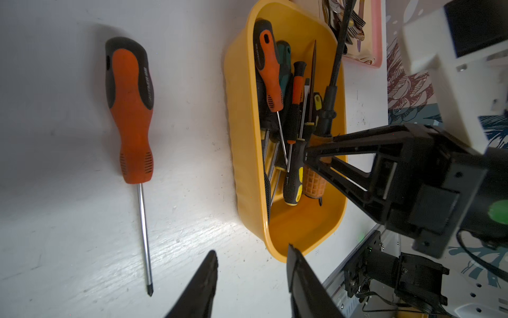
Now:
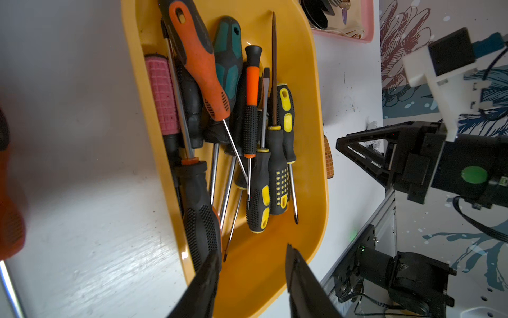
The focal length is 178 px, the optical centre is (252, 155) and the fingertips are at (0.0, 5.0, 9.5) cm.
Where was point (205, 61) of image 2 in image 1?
[275, 69]
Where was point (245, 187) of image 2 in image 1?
[284, 167]
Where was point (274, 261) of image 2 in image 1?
[300, 233]
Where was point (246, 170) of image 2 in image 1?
[287, 153]
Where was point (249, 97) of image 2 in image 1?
[295, 98]
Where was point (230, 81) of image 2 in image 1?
[283, 85]
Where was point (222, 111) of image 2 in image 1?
[279, 104]
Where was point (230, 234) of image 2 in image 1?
[270, 205]
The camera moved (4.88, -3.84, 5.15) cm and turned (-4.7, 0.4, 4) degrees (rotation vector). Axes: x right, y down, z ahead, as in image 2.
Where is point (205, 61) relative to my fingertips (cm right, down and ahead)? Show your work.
Match in image 1: (275, 69)
Lens distortion: small
Without the rotation = (275, 69) rotated by (4.7, -0.4, -4) degrees = (268, 49)
Disparity in x = 268 - 205 = 63 px
Pixels from centre = 268 - 252 = 16 px
Depth = (focal length * move right - pixels from centre * move ahead) / disparity = (178 * 4.88 - 16 * 5.15) / 63 = (868.64 - 82.4) / 63 = 786.24 / 63 = 12.5 cm
Right of the camera ~ -3.3 cm
Down from the camera ~ -6.2 cm
Offset = (right, down, depth) - fingertips = (-3.3, -6.2, 12.5) - (0.0, 5.0, 9.5) = (-3.3, -11.2, 3.0) cm
Would the fingertips close on that exact spot? no
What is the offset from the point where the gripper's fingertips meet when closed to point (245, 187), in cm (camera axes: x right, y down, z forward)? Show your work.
Match in image 1: (284, 167)
Lens distortion: small
Without the rotation = (284, 167) rotated by (4.7, -0.4, -4) degrees = (283, 150)
Disparity in x = 283 - 245 = 38 px
Pixels from centre = 283 - 252 = 31 px
Depth = (focal length * move right - pixels from centre * move ahead) / disparity = (178 * 4.88 - 31 * 5.15) / 38 = (868.64 - 159.65) / 38 = 708.99 / 38 = 18.7 cm
Right of the camera ~ -0.7 cm
Down from the camera ~ 3.1 cm
Offset = (right, down, depth) - fingertips = (-0.7, 3.1, 18.7) - (0.0, 5.0, 9.5) = (-0.7, -1.9, 9.2) cm
Would the fingertips close on that exact spot? no
